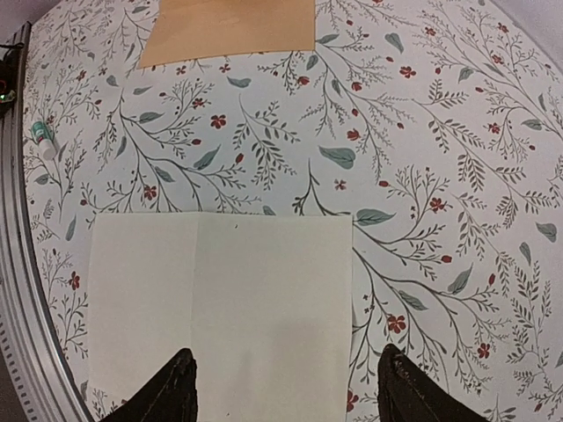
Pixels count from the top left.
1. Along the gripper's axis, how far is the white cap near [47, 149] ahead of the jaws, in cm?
23.3 centimeters
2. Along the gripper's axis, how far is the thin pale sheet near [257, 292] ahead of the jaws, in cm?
12.5 centimeters
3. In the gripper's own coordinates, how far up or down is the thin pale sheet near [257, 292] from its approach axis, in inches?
Down 3.0 inches
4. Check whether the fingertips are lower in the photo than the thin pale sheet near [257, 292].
Yes
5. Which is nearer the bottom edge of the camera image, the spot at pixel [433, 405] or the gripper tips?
The spot at pixel [433, 405]
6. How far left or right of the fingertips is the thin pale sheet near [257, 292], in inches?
Left 0.9 inches
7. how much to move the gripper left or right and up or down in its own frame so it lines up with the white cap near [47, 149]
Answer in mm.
Left 293 millimeters; up 31 millimeters
